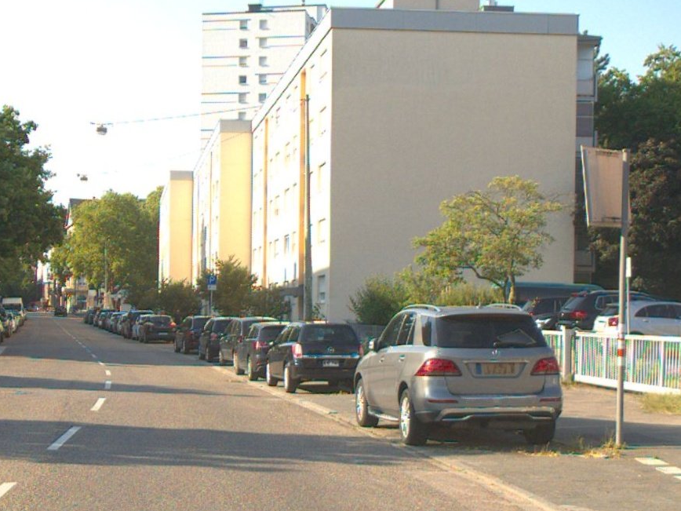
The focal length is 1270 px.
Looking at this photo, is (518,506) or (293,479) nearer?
(518,506)

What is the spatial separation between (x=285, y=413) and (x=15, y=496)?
11.7 m

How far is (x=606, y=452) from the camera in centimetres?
1526

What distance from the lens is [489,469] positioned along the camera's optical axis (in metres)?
14.0

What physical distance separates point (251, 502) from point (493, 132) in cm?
5546

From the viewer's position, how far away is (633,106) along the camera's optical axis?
232 feet

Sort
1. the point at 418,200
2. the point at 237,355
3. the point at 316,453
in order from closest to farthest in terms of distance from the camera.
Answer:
the point at 316,453 < the point at 237,355 < the point at 418,200

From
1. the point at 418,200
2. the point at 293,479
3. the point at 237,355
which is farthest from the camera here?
the point at 418,200

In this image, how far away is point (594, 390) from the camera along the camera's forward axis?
26384 mm

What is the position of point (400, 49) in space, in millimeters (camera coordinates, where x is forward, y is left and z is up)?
(64272, -2924, 9768)

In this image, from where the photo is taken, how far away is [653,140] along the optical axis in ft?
209

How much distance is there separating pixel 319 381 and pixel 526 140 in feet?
132

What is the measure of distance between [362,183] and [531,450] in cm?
4779

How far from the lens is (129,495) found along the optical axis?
10655mm

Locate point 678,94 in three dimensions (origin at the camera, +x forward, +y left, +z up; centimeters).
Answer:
(6726, -1708, 780)

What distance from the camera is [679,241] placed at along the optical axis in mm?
70095

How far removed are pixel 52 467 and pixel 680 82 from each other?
60767 millimetres

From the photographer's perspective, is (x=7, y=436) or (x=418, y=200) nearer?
(x=7, y=436)

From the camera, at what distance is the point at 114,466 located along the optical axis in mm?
12758

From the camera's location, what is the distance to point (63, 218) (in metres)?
68.5

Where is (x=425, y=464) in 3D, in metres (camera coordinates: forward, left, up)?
(14.47, -0.95, -2.25)

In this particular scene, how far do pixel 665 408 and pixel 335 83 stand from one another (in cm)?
4391

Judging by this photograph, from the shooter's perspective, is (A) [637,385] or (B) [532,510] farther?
(A) [637,385]
